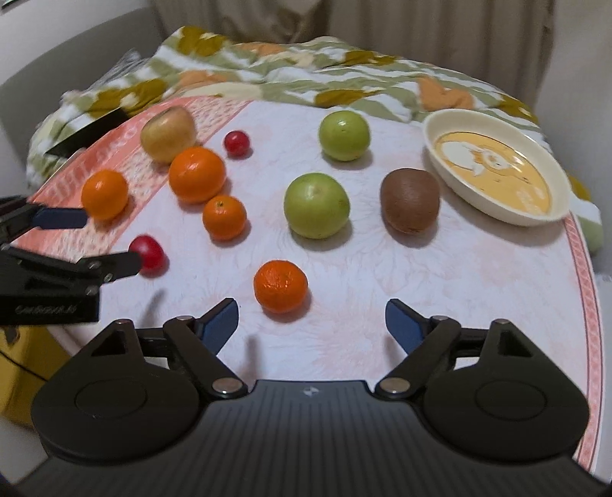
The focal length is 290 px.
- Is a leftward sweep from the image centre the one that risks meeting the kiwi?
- No
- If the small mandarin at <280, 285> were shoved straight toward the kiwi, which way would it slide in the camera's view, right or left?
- Right
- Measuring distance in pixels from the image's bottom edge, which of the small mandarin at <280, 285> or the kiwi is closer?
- The small mandarin
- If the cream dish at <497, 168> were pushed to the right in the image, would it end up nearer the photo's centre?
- No
